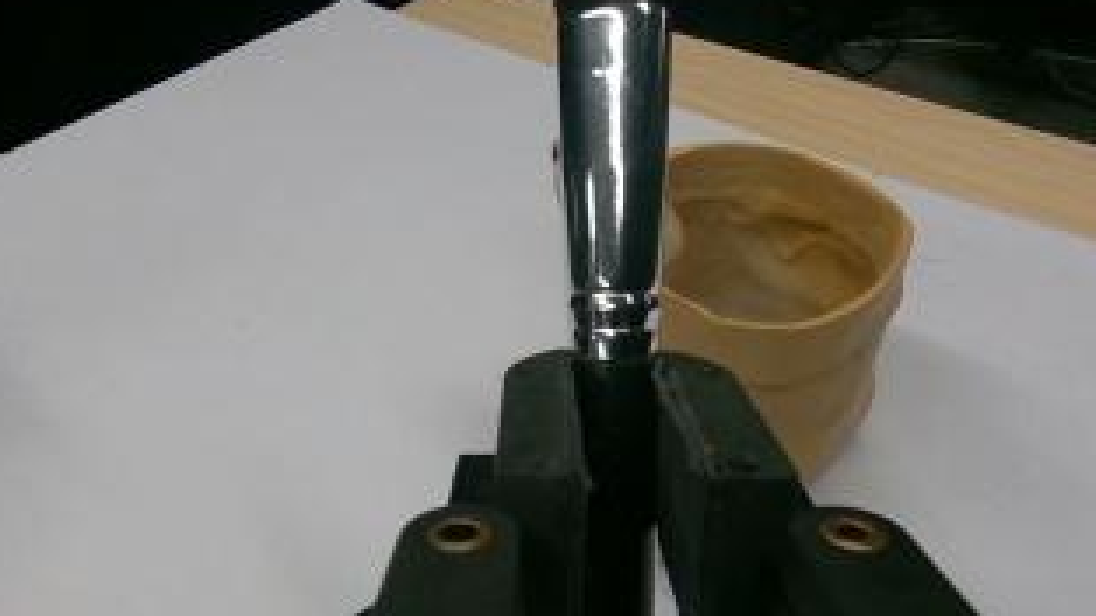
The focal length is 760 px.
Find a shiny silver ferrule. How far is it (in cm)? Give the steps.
Location: (614, 36)
Edges: (612, 5), (612, 358)
Size in pixels = 358 - 5 = 353 px
Actual size ~ 3.9 cm
Depth = focal length * actual size / size in pixels = 760 * 3.9 / 353 = 8.4 cm
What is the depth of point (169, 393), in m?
0.29
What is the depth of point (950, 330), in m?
0.26
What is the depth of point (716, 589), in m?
0.07
